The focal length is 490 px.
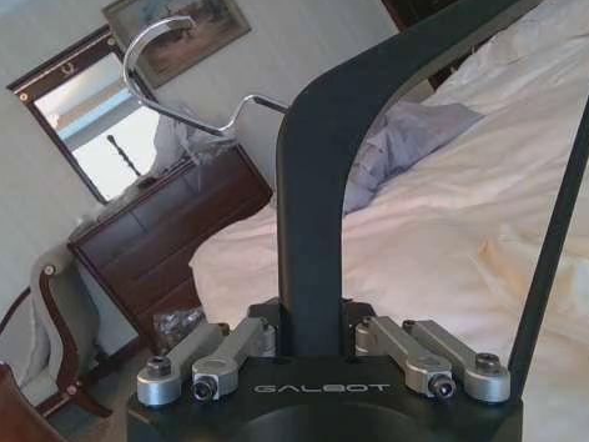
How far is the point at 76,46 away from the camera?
305.8cm

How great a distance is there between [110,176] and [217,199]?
804mm

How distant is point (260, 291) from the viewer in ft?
2.808

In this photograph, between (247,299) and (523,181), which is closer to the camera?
(523,181)

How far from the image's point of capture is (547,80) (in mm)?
993

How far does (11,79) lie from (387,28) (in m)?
2.612

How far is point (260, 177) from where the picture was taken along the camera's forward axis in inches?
118.14

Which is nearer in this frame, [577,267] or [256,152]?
[577,267]

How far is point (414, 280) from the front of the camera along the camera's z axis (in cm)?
56.6

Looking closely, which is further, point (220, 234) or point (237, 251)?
point (220, 234)

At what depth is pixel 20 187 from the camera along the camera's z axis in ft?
10.099

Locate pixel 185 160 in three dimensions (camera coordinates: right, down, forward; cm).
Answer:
(-64.9, -36.0, 289.5)

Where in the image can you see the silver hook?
(130, 61)

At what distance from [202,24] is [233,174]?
1.143m

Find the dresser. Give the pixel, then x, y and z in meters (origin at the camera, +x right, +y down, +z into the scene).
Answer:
(171, 227), at (-0.724, 0.040, 2.880)

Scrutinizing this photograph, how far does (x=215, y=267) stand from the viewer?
122.7 cm

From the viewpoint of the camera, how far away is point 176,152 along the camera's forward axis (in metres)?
2.897

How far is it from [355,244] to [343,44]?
3.082m

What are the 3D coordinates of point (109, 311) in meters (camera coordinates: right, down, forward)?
(-1.239, 0.604, 3.272)
